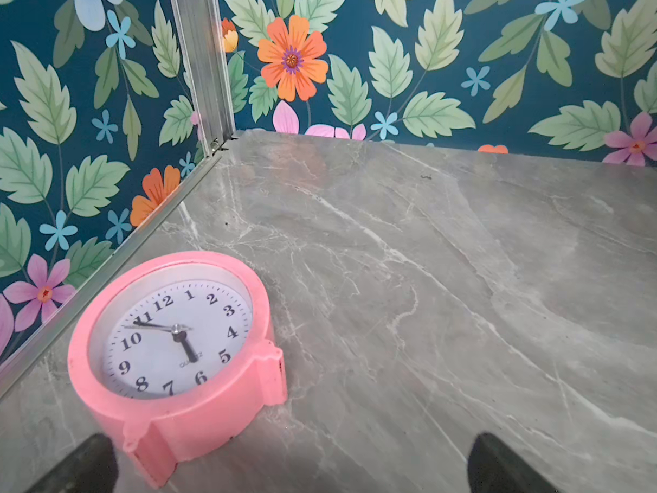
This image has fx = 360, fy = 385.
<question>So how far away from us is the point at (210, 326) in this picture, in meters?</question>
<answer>0.200 meters</answer>
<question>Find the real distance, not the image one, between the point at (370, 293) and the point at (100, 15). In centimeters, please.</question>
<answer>33.1 centimeters</answer>
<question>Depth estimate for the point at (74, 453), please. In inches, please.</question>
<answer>3.0 inches</answer>
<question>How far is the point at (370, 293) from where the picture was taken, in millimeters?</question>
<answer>259 millimeters</answer>
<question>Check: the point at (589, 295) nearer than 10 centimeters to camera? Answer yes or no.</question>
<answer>no</answer>
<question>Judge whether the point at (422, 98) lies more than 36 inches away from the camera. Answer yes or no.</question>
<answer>no</answer>
